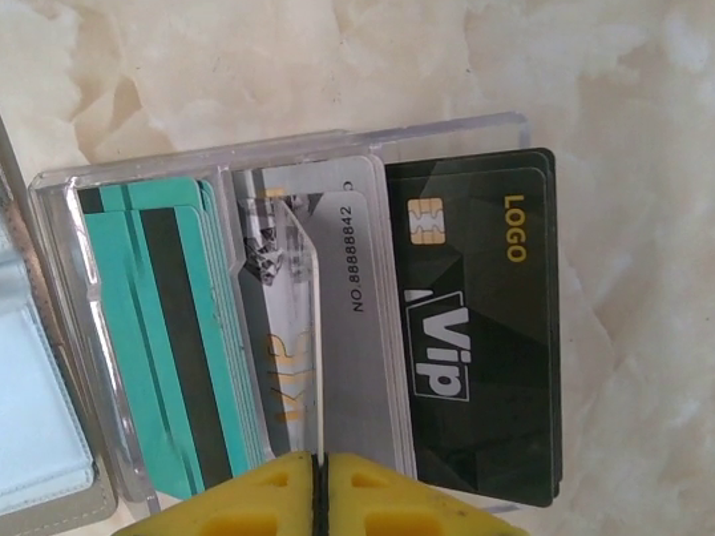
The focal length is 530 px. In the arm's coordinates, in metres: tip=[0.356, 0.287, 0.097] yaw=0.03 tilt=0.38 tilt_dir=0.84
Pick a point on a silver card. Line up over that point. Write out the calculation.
Silver card: pixel (359, 293)
Where the gripper would land: (273, 387)
Error right in the picture ≈ 0.017 m
Error up in the picture ≈ 0.028 m
Picture right, in the arm's axes = (cos(yaw), sin(yaw)) = (cos(0.03), sin(0.03)) = (1.000, 0.030)
Picture up, in the arm's axes = (-sin(yaw), cos(yaw)) = (-0.030, 1.000)
Move = error right × picture right + error up × picture up = 0.017 × (1.000, 0.030) + 0.028 × (-0.030, 1.000) = (0.016, 0.029) m
Target = tip + move = (0.356, 0.287) + (0.016, 0.029) = (0.372, 0.316) m
Distance to move = √(0.016² + 0.029²) = 0.033 m
Already lined up (within 0.02 m)? 0.033 ≥ 0.02, so no
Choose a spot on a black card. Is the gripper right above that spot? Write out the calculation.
Black card: pixel (479, 319)
Where the gripper would land: (273, 387)
Error right in the picture ≈ 0.046 m
Error up in the picture ≈ 0.021 m
Picture right, in the arm's axes = (cos(yaw), sin(yaw)) = (cos(0.03), sin(0.03)) = (1.000, 0.030)
Picture up, in the arm's axes = (-sin(yaw), cos(yaw)) = (-0.030, 1.000)
Move = error right × picture right + error up × picture up = 0.046 × (1.000, 0.030) + 0.021 × (-0.030, 1.000) = (0.045, 0.022) m
Target = tip + move = (0.356, 0.287) + (0.045, 0.022) = (0.401, 0.309) m
Distance to move = √(0.045² + 0.022²) = 0.050 m
Lined up (within 0.02 m)? 0.050 ≥ 0.02, so no
